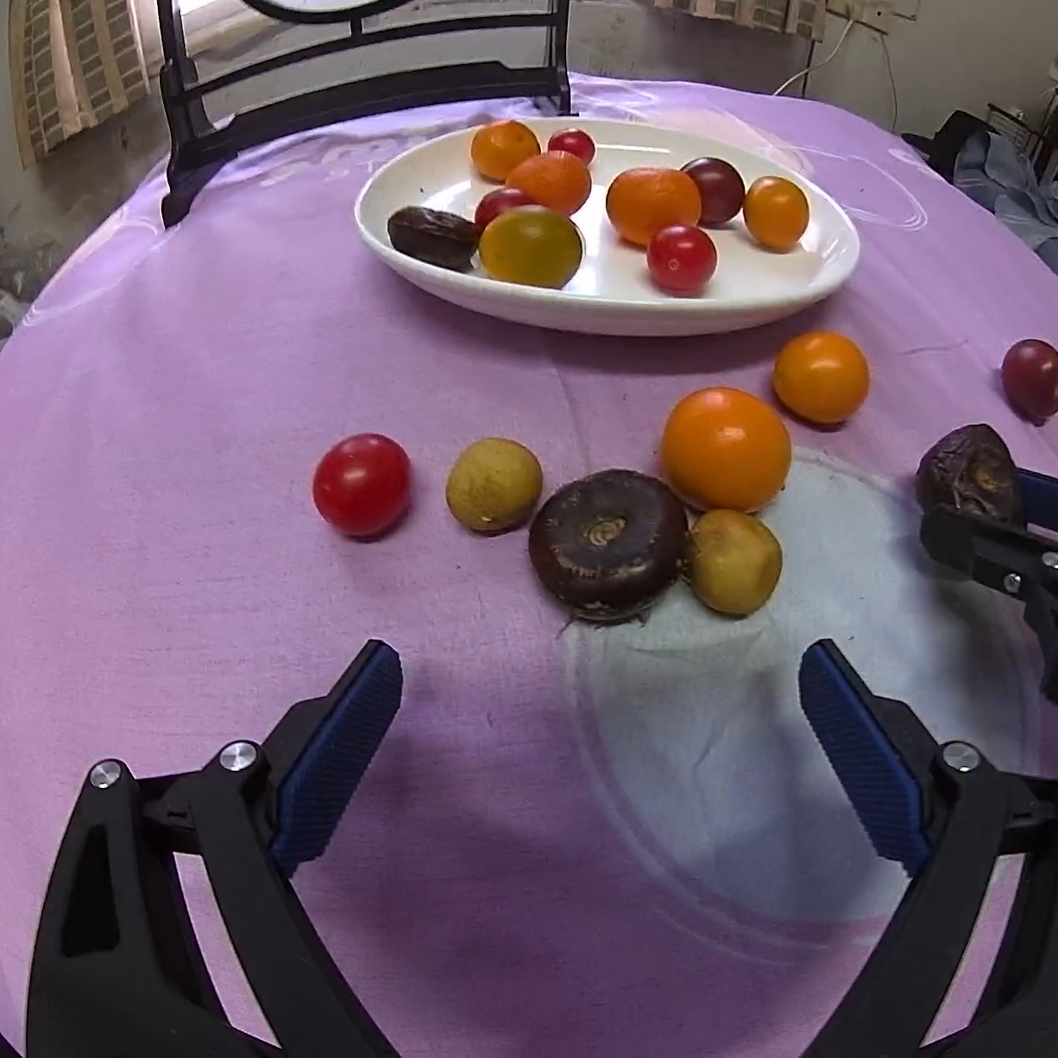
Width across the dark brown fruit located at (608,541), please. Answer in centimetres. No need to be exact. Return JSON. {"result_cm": 4}
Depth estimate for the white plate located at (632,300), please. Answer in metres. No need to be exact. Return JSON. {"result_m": 0.16}
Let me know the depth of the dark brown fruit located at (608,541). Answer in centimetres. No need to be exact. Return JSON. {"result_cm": 13}
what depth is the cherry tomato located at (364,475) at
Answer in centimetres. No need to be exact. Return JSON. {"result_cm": 14}
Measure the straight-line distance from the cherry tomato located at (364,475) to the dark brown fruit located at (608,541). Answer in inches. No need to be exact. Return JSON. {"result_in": 3}
